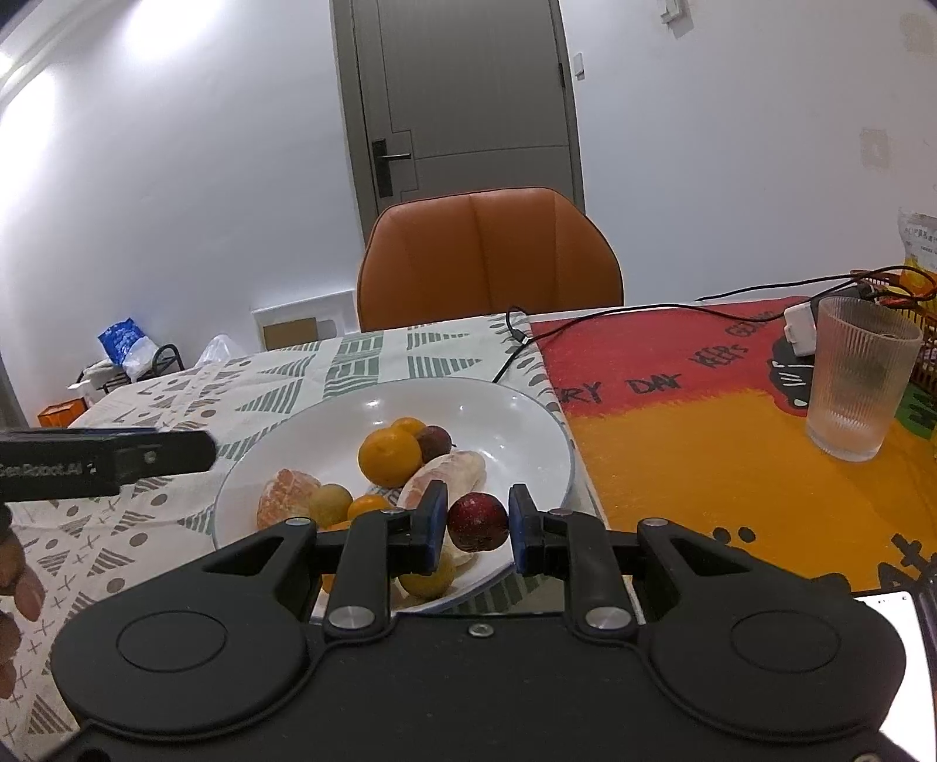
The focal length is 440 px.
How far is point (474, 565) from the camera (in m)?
0.187
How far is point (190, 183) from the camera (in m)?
1.376
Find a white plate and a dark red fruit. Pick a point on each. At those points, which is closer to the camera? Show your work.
White plate: pixel (527, 422), depth ≈ 26.1 cm
Dark red fruit: pixel (478, 521), depth ≈ 11.7 cm
Depths: 11.7 < 26.1
Closer: dark red fruit
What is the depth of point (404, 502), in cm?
22.3
